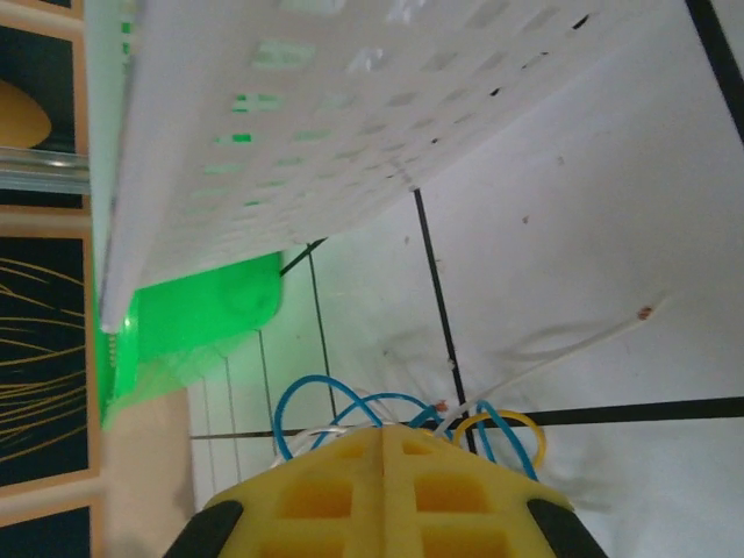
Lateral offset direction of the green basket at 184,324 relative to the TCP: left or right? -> Left.
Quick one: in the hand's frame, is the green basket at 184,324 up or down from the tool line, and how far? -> Down: 56 millimeters.
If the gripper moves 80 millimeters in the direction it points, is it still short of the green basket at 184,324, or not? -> Yep.
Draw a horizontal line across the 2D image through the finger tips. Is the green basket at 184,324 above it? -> Yep.
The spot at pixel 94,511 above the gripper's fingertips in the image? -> Nope.
